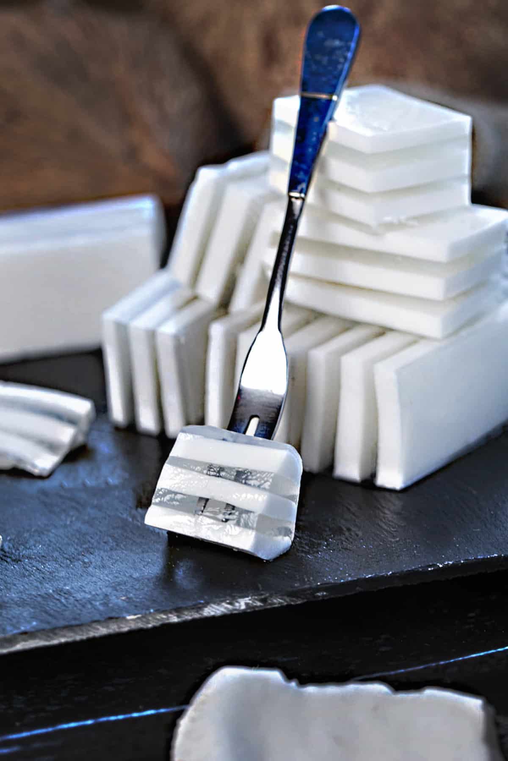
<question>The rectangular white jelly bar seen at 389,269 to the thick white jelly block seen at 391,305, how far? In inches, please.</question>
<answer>0.4 in</answer>
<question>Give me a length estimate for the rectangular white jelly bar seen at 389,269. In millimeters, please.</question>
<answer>62 mm</answer>
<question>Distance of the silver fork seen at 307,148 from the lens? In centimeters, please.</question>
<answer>39.8 cm</answer>
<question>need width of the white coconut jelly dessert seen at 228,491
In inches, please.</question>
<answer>1.3 in</answer>
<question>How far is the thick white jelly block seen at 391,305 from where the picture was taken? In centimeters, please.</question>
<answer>39.9 cm</answer>
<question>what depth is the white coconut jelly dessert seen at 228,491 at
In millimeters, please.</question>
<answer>361 mm</answer>
